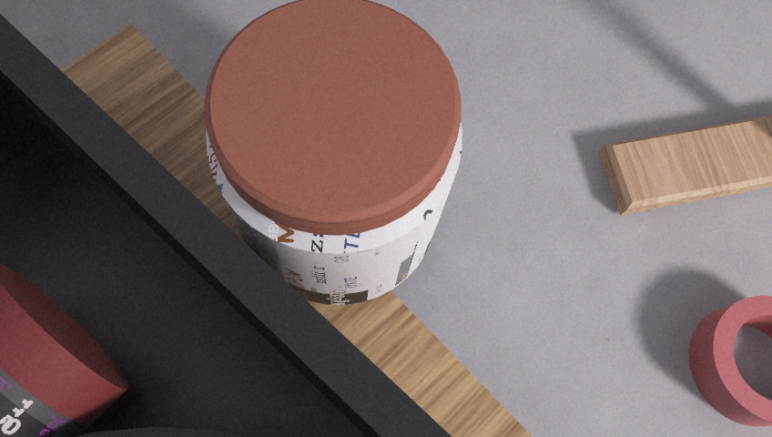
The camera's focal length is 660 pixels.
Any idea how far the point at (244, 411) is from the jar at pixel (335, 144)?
0.117 metres
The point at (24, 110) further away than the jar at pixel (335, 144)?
Yes
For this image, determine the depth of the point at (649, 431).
0.251 metres
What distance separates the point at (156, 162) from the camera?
0.197 metres
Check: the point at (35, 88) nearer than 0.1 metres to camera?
No
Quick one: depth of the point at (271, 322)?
0.183 metres
